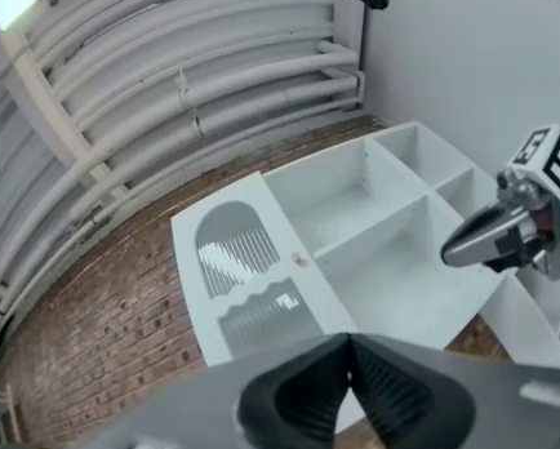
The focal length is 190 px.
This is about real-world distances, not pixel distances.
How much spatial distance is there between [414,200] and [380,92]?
1059 millimetres

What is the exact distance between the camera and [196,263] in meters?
0.495

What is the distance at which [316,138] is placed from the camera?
4.002 ft

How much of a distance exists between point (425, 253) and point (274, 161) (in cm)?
93.9

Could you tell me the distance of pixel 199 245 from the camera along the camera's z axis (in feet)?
1.734

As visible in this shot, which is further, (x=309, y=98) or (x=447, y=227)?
(x=309, y=98)

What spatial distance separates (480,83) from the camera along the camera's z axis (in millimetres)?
478

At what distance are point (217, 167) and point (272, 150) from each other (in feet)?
1.188

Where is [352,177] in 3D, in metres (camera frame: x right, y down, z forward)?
(0.304, -0.208, 0.784)

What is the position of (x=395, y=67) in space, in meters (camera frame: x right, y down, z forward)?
(0.627, -0.989, 0.876)

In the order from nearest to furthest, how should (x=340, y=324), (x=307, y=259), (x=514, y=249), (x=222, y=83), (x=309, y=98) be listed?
(x=514, y=249)
(x=340, y=324)
(x=307, y=259)
(x=222, y=83)
(x=309, y=98)

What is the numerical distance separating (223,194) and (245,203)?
88 mm

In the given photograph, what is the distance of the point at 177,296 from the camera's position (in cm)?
79.1

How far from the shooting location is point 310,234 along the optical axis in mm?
743

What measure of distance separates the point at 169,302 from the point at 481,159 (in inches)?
63.35

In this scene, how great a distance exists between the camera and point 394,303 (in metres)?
0.529

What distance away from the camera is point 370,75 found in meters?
1.072

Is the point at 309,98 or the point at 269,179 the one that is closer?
the point at 269,179

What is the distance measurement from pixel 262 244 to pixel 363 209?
19.03 inches

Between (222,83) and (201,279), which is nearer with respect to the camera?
(201,279)

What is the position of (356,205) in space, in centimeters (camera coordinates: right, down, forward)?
(31.8, -8.3, 77.3)

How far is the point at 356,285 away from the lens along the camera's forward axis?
0.595 meters

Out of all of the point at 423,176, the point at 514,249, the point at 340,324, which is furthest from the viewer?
the point at 423,176
